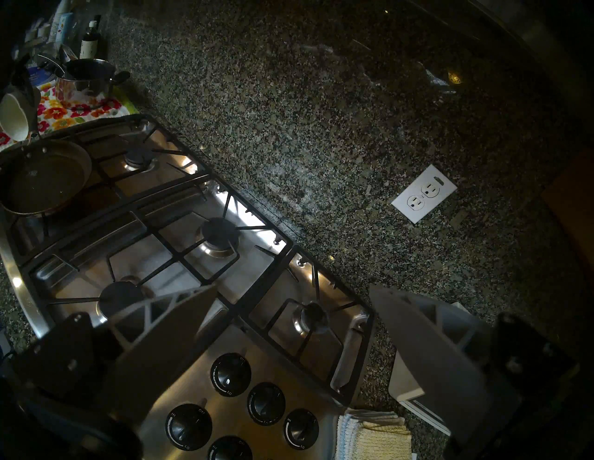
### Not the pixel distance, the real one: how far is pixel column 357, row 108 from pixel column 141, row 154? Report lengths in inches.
20.4 inches

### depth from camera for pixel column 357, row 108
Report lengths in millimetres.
423 millimetres

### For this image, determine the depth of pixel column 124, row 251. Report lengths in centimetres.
37.7 centimetres

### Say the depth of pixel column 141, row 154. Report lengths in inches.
20.8 inches

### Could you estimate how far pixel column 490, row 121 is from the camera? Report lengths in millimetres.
321 millimetres

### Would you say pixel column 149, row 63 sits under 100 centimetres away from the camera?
yes

